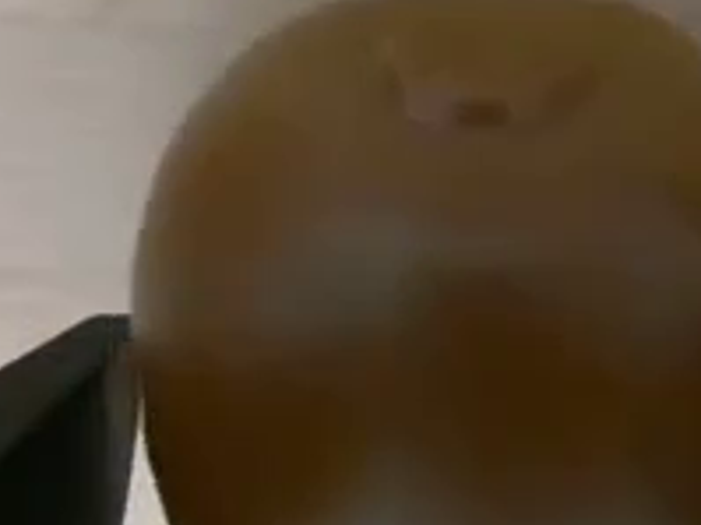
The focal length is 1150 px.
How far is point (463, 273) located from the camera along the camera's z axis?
0.254ft

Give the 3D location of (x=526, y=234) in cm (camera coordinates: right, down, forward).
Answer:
(1.2, -0.2, 7.8)

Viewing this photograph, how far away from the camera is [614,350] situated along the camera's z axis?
7.8 cm

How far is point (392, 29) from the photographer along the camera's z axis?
87 millimetres

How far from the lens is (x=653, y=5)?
0.095 meters

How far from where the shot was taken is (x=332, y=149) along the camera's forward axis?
8.2 centimetres

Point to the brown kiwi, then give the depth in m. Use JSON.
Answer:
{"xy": [484, 389], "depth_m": 0.077}

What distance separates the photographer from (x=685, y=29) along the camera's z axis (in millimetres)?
96

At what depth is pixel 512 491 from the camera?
0.078 m

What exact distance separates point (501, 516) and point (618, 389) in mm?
11

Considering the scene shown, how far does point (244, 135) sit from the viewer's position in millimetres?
86

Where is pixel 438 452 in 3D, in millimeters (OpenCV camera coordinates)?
(6, 13, 78)

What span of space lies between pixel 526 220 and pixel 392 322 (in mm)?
11

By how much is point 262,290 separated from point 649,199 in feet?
0.091
